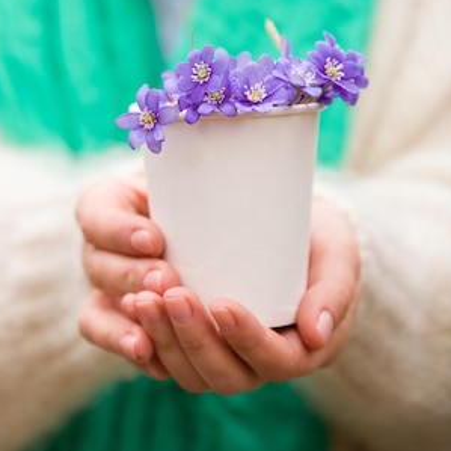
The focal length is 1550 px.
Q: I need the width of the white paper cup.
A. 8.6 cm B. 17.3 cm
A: A
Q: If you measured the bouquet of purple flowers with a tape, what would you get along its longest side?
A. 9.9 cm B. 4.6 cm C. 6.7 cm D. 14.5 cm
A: A
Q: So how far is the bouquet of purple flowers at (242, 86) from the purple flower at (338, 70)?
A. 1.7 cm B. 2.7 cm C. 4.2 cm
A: C
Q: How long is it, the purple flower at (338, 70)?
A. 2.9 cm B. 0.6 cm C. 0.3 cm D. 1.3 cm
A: A
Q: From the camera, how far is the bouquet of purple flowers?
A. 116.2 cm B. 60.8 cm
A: B
